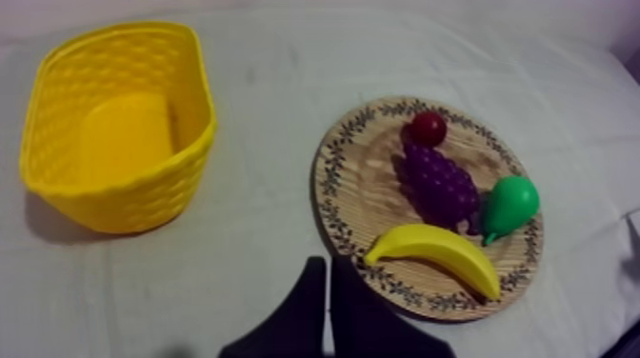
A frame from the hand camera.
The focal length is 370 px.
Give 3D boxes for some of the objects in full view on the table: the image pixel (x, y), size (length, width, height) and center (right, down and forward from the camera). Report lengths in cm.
1. yellow plastic basket: [119, 129], [23.8, 19.4, 11.5], [-21.4, -6.0, 35.5] cm

